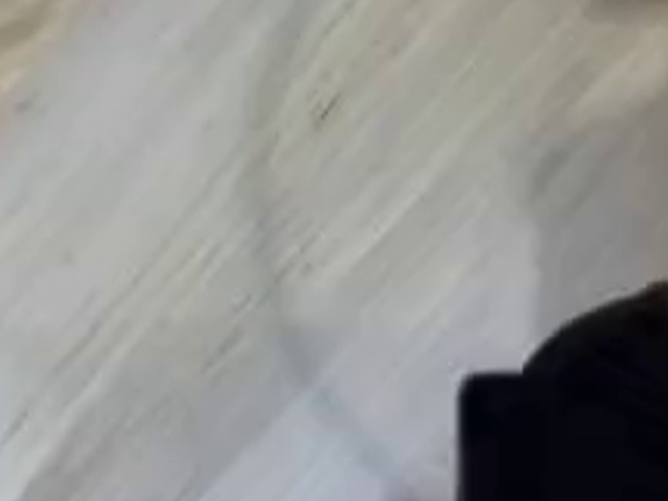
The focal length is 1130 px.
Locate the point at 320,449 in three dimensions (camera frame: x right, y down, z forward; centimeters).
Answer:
(-0.4, 6.6, 37.2)

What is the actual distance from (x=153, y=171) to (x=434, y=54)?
0.100 meters

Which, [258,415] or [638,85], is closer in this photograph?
[638,85]

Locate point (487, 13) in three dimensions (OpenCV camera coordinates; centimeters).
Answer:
(4.7, -7.2, 33.9)

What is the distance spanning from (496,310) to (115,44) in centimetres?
14.9

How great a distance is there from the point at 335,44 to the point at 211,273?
8.5cm

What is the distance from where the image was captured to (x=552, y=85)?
33.7cm

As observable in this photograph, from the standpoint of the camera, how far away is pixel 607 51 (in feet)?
1.086

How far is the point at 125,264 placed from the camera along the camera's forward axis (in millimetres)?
382

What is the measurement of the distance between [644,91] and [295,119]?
109mm

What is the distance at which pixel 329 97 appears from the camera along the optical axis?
1.166ft

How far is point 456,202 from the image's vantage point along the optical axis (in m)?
0.349

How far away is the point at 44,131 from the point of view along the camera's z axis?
15.07 inches

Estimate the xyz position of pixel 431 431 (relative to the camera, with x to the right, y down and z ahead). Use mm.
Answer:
(32, 58, 361)

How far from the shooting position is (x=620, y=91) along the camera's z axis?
33.2cm

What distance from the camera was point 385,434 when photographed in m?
0.365

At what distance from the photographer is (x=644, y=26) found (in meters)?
0.327

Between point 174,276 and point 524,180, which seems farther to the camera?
point 174,276

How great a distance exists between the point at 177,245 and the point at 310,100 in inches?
2.59

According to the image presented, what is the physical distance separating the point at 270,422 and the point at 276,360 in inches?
0.83
